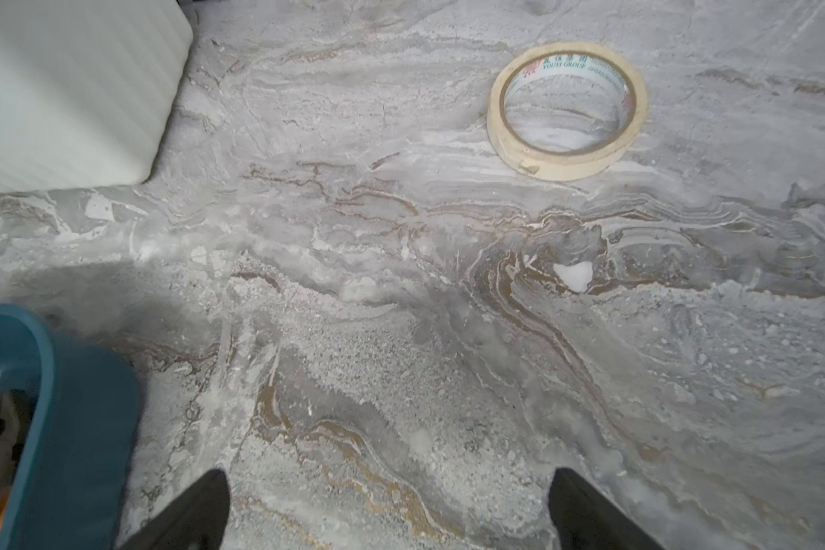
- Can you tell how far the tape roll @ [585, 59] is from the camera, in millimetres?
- 239mm
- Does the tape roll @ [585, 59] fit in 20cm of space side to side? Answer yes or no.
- yes
